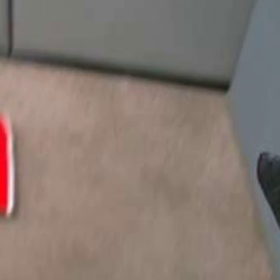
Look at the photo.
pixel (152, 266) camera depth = 0.473 m
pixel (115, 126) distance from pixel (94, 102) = 0.061 m
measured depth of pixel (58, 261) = 0.448 m
